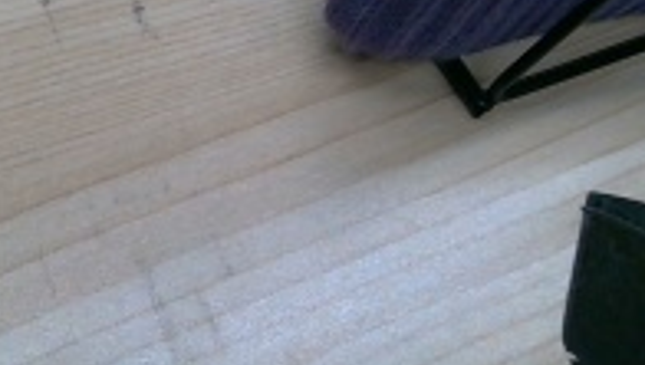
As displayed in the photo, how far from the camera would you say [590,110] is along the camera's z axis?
0.184m

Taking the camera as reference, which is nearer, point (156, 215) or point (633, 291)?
point (633, 291)

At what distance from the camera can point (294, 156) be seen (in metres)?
0.164

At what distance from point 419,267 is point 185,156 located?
0.056 meters

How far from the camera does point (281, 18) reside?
0.181 m

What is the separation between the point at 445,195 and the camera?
0.166 metres

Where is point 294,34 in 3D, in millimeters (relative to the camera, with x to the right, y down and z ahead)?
(-8, -37, 179)

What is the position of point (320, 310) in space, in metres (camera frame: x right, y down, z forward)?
(-0.001, 0.026, 0.148)

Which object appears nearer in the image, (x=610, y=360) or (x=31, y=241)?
(x=610, y=360)

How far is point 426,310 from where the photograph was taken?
0.501 ft

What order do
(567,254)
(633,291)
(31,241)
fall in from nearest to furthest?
(633,291), (31,241), (567,254)

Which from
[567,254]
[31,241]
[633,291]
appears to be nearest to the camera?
[633,291]

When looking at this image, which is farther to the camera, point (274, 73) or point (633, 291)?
point (274, 73)

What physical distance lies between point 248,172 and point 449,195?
0.146 ft

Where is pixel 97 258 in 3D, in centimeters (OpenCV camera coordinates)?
(-4.7, 1.6, 14.4)

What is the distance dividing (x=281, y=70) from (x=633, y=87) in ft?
0.280

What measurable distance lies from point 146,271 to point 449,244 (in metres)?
0.065

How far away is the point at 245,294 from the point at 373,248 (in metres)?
0.030

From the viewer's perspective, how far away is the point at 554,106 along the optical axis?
183 mm

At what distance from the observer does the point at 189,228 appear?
15.1 cm

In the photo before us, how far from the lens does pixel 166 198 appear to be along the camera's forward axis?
153 mm

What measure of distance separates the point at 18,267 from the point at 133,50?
0.060m

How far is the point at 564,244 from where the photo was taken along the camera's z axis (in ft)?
0.544
